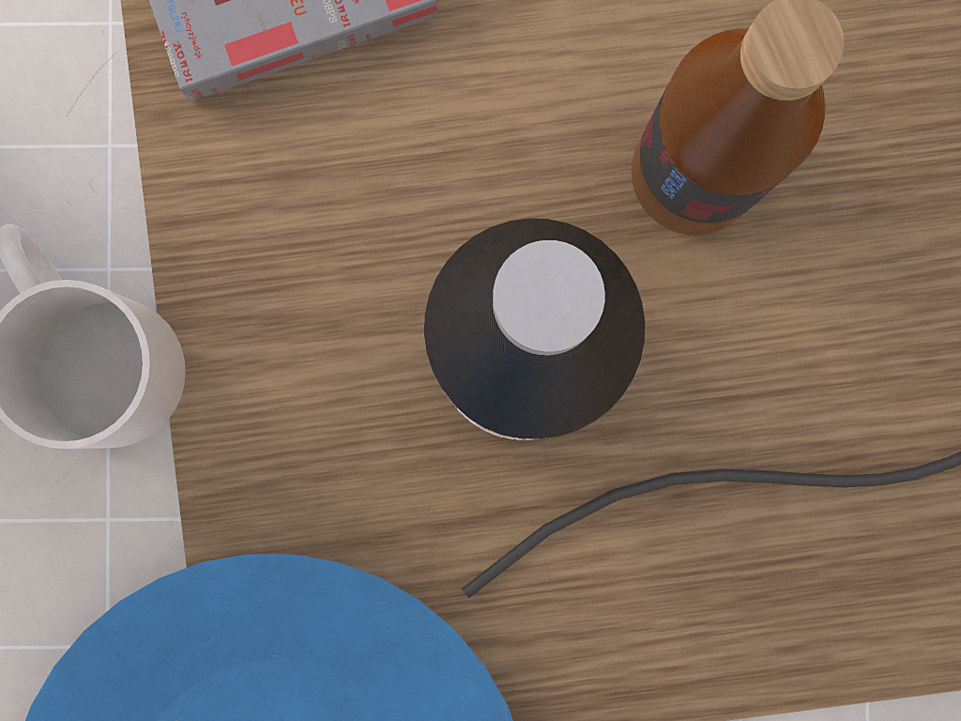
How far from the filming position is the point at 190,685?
696 mm

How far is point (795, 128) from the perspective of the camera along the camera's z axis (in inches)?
21.41

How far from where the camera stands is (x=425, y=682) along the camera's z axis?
688 millimetres

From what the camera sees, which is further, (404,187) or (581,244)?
(404,187)

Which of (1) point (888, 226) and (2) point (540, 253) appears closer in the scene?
(2) point (540, 253)

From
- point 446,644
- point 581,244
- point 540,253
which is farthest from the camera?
point 446,644

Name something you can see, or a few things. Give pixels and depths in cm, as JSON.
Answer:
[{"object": "bottle", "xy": [737, 117], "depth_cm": 53.6}]

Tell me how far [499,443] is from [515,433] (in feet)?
0.620

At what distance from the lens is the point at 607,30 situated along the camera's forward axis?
71.7 centimetres

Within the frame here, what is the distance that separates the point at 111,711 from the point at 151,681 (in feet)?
0.072

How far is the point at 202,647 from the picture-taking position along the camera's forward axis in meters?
0.693

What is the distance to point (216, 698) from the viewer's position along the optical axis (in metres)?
0.696

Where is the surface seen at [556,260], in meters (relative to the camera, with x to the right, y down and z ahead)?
(0.020, -0.027, 0.408)

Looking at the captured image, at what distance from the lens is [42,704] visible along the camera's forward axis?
2.220 ft

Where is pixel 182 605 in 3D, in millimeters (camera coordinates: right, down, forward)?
(-134, 110, 684)

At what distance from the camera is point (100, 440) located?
633mm

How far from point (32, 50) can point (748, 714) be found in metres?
0.456

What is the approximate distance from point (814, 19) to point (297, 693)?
1.268 ft
